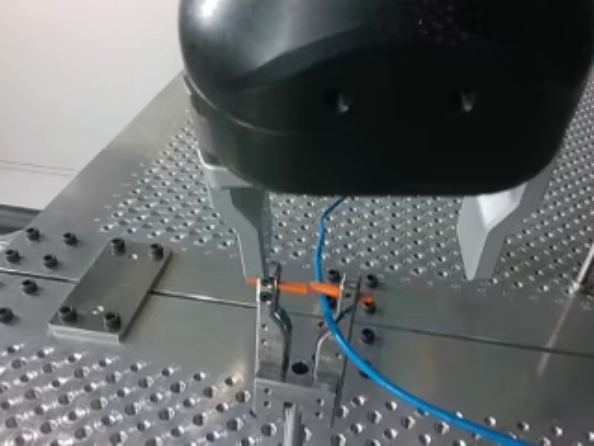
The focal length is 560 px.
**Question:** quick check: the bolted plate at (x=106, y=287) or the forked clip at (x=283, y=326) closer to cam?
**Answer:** forked clip

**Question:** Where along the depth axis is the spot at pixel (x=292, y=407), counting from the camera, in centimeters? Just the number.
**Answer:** 20.7

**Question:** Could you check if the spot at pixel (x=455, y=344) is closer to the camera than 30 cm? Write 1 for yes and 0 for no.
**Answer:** 0

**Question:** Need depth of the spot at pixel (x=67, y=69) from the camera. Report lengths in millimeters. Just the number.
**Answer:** 1627

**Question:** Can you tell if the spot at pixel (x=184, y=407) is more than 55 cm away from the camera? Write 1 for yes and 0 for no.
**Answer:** 0

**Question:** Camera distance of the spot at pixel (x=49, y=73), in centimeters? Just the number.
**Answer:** 164.5

